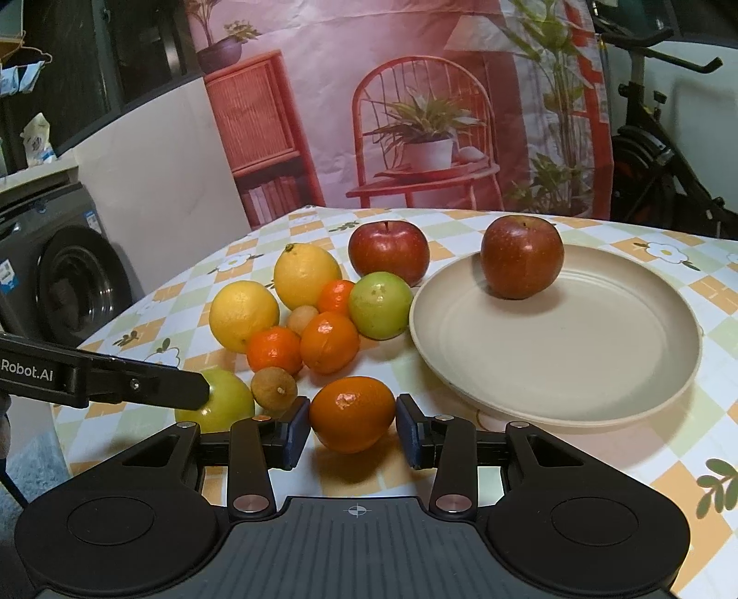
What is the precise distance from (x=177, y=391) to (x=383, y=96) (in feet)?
2.877

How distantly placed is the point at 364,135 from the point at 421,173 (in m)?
0.190

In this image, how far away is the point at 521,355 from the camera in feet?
0.626

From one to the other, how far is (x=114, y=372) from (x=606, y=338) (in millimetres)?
268

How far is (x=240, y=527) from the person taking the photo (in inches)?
1.91

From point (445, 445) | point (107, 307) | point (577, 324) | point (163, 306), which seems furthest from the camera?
point (107, 307)

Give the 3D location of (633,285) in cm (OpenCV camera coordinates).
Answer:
(21.3, -2.8, 19.6)

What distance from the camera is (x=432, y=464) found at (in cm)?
9.7

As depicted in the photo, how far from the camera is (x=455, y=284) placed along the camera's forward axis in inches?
10.05

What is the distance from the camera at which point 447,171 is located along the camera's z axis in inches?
34.32

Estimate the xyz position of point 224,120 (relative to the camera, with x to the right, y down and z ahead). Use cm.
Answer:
(-32.7, -51.3, 72.0)

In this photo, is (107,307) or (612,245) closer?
(612,245)

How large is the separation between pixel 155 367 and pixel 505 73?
1.078 metres

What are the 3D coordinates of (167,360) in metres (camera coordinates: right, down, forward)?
(-0.175, 0.036, 0.288)

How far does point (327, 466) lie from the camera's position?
0.540 feet

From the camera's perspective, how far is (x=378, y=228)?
0.277m

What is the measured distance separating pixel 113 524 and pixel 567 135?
124.4 cm

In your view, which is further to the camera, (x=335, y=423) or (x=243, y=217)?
(x=243, y=217)

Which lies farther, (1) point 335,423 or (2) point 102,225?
(2) point 102,225

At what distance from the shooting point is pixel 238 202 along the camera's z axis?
3.661 feet

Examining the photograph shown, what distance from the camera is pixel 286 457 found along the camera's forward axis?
0.096 metres

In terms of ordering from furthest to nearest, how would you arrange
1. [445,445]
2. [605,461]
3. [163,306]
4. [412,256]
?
1. [163,306]
2. [412,256]
3. [605,461]
4. [445,445]

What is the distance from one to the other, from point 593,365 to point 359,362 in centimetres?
15.1
